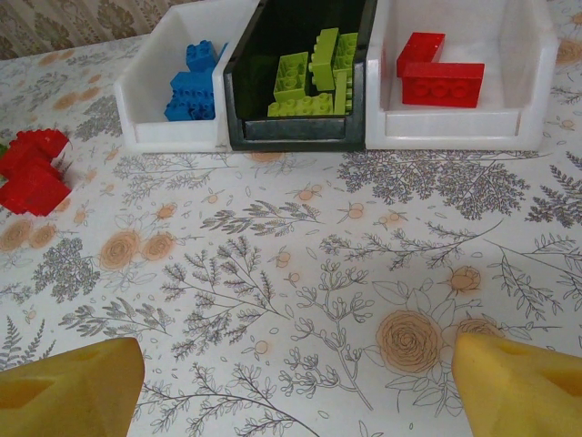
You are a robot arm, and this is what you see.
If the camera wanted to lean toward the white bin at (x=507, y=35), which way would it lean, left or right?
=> right
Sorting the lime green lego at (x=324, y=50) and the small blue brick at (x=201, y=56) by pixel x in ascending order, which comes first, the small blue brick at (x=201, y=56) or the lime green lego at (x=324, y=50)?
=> the small blue brick
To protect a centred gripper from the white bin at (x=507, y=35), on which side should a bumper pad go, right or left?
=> right
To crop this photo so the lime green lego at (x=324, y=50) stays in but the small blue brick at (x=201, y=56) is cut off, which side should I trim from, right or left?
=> left
